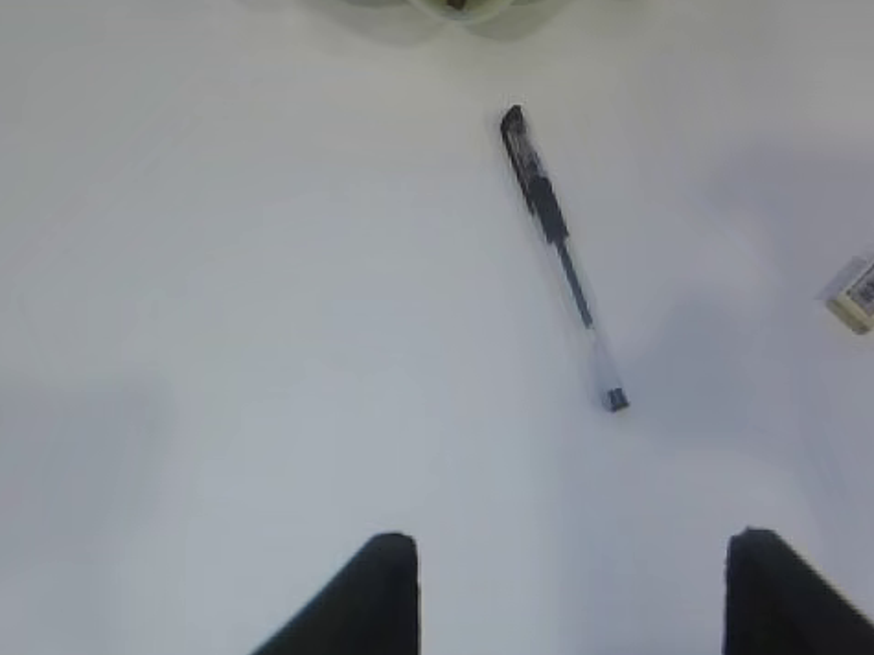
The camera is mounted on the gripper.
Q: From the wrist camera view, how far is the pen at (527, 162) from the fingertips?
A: about 324 millimeters
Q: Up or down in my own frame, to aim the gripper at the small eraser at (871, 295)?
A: down
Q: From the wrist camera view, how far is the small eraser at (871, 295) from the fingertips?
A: about 335 millimeters
